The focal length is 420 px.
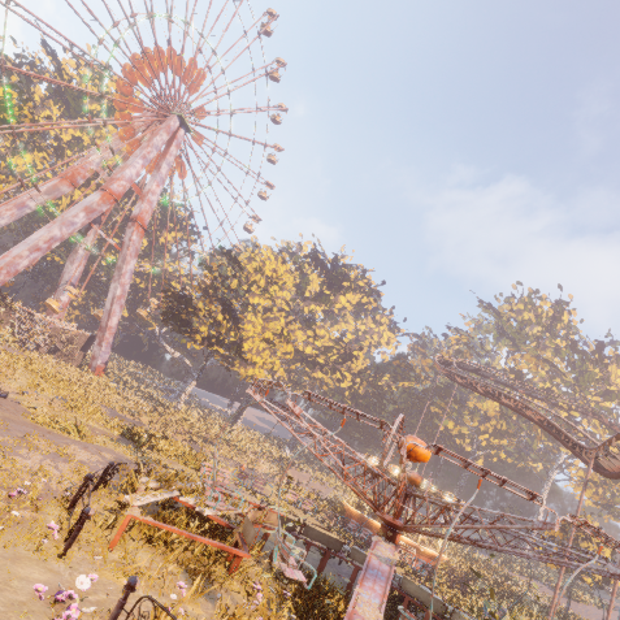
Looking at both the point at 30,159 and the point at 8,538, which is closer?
the point at 8,538

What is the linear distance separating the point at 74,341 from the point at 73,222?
12.4 metres

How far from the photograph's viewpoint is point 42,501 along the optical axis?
25.4ft

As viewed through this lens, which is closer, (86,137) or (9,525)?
(9,525)

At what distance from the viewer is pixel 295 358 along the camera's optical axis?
65569 millimetres

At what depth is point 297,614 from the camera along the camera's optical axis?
8489 mm

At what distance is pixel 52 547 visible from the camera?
652 centimetres

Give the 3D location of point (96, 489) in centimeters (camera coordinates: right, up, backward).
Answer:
(-509, -433, -1003)

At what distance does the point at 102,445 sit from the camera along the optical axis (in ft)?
53.6

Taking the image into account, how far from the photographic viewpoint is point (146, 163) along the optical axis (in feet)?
136

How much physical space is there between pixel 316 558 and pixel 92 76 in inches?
2916

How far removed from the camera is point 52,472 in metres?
9.73

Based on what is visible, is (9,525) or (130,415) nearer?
(9,525)

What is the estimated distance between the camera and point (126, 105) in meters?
40.2

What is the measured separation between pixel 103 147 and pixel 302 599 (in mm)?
45181

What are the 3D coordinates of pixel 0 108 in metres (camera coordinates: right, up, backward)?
(-27.58, 17.93, -39.10)

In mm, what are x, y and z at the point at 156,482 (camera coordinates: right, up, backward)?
(-3706, -4236, -10130)

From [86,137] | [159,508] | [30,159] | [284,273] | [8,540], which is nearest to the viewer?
[8,540]

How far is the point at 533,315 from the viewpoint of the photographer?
213 ft

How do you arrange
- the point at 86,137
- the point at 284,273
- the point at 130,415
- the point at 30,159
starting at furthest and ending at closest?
the point at 86,137 → the point at 30,159 → the point at 284,273 → the point at 130,415

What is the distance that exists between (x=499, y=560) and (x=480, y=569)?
60.6 ft

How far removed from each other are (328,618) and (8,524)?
244 inches

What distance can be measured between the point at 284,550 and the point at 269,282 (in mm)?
36800
